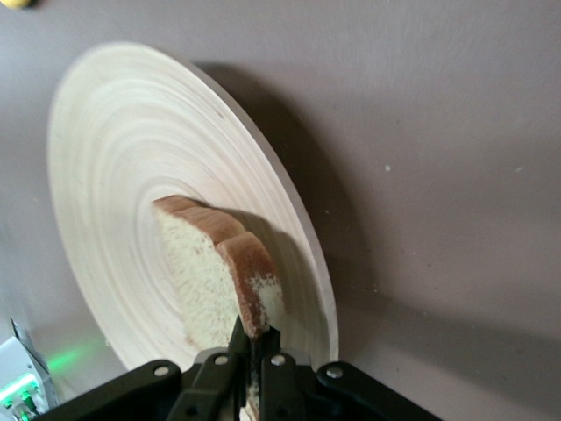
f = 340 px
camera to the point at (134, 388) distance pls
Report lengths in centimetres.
10.0 centimetres
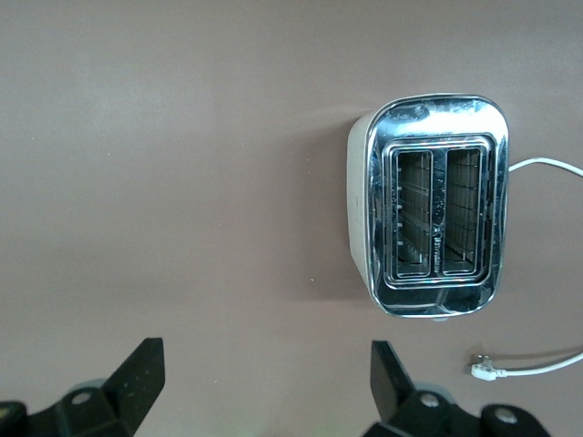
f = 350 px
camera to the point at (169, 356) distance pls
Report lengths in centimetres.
60.9 centimetres
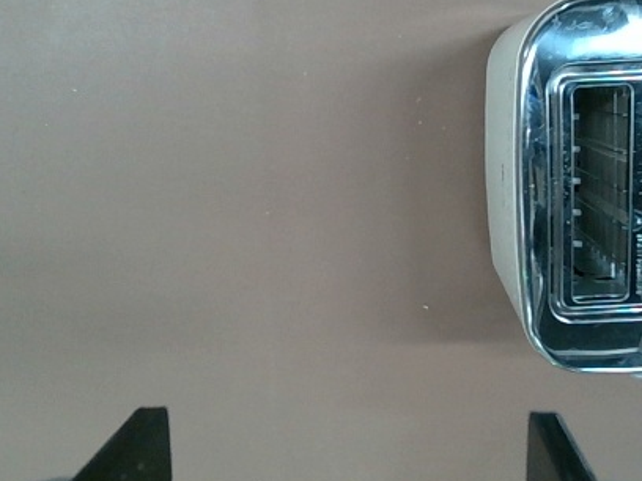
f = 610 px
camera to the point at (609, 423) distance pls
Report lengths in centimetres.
58.7 centimetres
